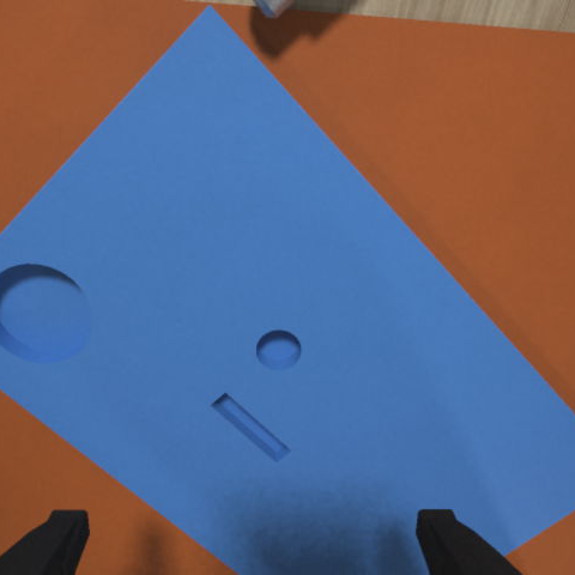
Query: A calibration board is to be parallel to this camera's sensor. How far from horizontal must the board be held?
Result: 21 deg
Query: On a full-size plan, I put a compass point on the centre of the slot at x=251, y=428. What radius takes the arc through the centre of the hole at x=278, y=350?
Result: 3 cm
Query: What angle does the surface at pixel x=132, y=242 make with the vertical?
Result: 90 deg
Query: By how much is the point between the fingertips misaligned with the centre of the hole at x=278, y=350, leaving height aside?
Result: 2 cm
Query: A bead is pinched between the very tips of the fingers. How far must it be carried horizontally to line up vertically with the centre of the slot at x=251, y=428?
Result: 1 cm
